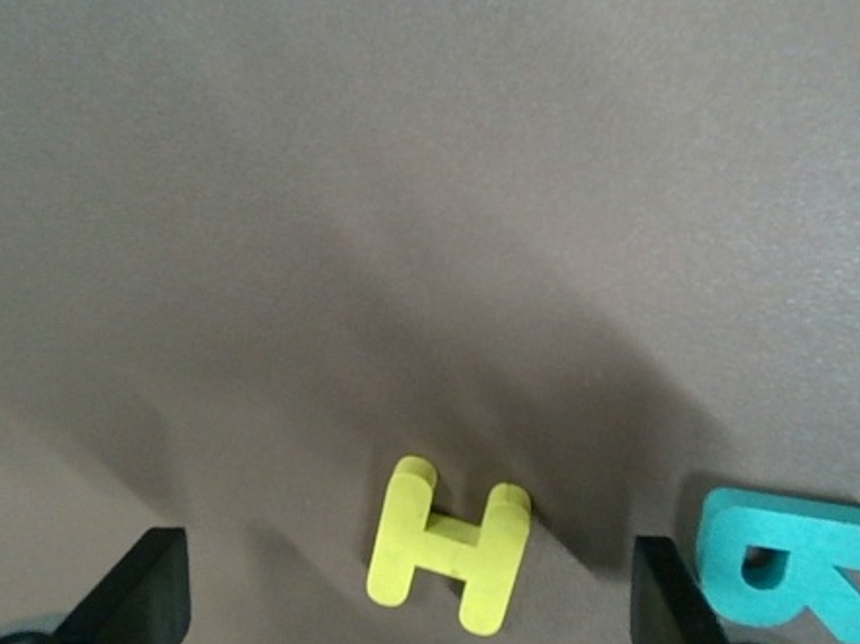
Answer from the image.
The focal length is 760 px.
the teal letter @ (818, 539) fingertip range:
83 millimeters
